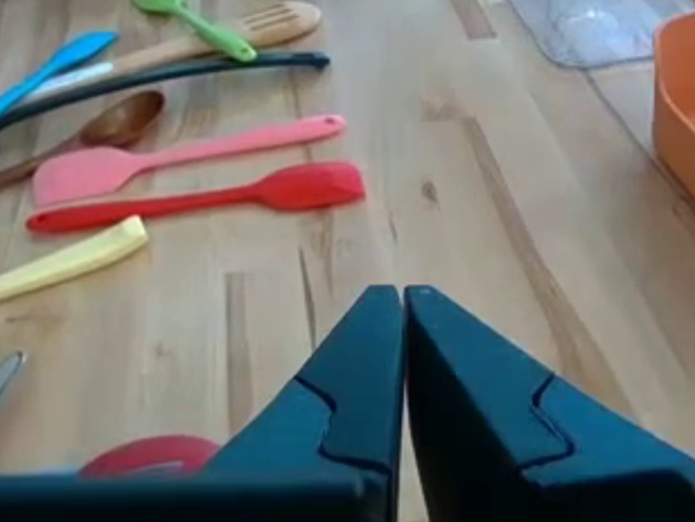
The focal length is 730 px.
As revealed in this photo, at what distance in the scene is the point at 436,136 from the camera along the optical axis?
491 millimetres

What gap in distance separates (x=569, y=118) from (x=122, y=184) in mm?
301

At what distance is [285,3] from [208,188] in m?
0.219

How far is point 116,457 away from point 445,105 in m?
0.320

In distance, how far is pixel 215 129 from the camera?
1.669 feet

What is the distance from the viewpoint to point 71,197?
0.464 m

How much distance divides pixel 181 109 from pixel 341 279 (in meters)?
0.205

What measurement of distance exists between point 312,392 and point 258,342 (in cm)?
31.7

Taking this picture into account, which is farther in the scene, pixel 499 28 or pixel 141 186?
pixel 499 28

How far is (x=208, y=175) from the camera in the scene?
47.6 cm

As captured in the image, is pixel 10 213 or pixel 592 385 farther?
pixel 10 213

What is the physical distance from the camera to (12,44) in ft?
1.998

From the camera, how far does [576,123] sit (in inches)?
19.32

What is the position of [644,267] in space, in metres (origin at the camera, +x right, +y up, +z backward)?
(0.162, -0.003, -0.404)

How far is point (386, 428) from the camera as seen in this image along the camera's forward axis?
0.219 ft

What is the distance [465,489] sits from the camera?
0.257 ft

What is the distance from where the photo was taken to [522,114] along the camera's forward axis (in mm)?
500

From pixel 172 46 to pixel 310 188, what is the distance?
8.27 inches

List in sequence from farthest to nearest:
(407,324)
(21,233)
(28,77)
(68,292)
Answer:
1. (28,77)
2. (21,233)
3. (68,292)
4. (407,324)

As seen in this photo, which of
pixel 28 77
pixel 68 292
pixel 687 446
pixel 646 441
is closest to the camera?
pixel 646 441

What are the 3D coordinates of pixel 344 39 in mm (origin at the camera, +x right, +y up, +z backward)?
(-3, 179, -581)

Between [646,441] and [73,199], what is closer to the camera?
[646,441]

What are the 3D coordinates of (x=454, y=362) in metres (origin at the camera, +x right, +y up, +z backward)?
(0.012, -0.011, -0.082)
